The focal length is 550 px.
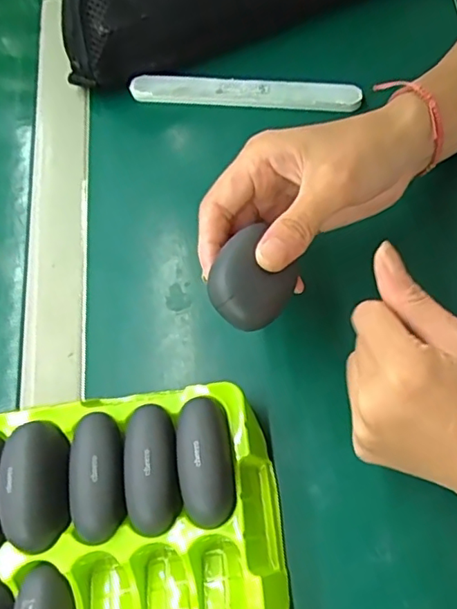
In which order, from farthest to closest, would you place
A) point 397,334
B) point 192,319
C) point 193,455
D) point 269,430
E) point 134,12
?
point 134,12
point 192,319
point 269,430
point 193,455
point 397,334

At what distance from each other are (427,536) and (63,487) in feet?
0.667

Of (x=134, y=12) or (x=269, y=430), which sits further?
(x=134, y=12)

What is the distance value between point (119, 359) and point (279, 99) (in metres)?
0.228

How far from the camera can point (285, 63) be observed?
0.516 m

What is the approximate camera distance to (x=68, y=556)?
0.294m

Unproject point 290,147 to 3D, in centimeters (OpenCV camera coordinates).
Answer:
(3.4, -8.1, 30.0)

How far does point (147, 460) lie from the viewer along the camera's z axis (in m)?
0.285

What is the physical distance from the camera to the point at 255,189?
31.0 cm

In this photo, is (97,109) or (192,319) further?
(97,109)

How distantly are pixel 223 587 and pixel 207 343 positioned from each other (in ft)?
0.485

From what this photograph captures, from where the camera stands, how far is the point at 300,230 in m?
0.286

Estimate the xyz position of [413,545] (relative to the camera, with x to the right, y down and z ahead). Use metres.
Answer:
(0.103, 0.135, 0.286)

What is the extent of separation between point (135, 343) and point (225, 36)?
0.841ft

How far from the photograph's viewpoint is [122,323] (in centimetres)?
38.3

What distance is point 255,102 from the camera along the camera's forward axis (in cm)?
43.9

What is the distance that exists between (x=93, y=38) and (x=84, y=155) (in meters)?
0.080

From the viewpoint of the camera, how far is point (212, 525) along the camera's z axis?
0.932 feet

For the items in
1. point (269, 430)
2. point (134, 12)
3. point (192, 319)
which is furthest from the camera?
point (134, 12)

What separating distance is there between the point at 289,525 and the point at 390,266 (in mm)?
155

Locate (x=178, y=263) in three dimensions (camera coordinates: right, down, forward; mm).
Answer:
(-32, -26, 396)

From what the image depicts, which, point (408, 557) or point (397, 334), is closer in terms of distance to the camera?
point (397, 334)

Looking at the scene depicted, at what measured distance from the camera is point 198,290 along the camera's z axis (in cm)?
38.5
